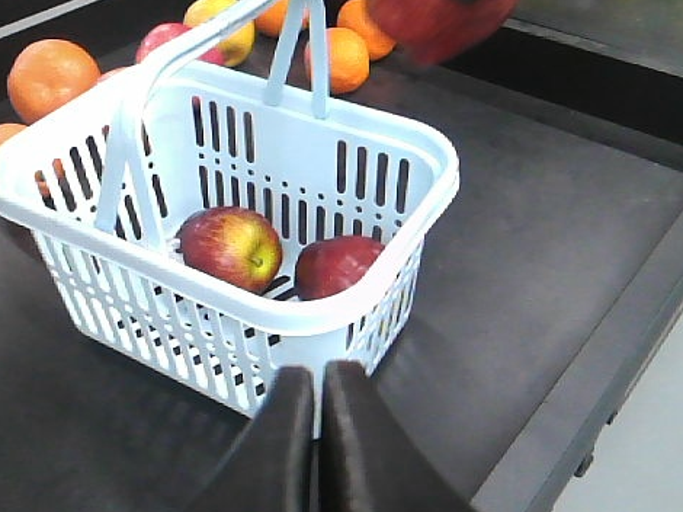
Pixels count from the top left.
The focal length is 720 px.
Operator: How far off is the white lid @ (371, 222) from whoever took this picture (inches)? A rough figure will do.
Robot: Not in frame
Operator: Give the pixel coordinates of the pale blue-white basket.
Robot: (89, 265)
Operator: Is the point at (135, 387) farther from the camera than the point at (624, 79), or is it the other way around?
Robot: The point at (624, 79)
